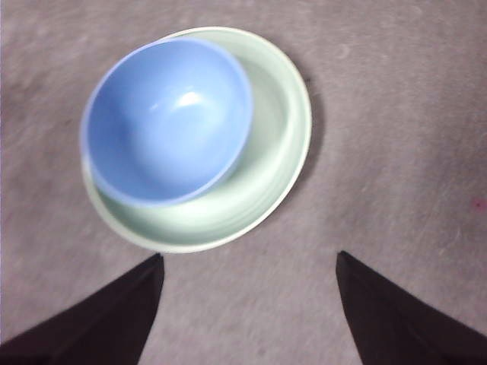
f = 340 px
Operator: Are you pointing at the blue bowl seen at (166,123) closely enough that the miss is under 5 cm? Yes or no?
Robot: no
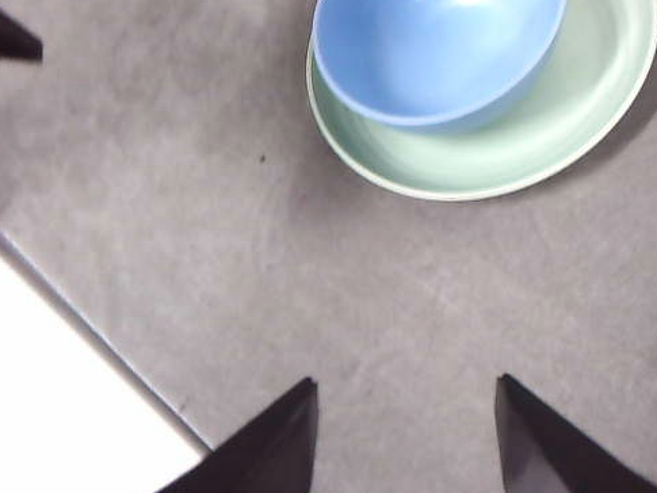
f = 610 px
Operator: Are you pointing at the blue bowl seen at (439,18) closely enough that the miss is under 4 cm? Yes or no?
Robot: no
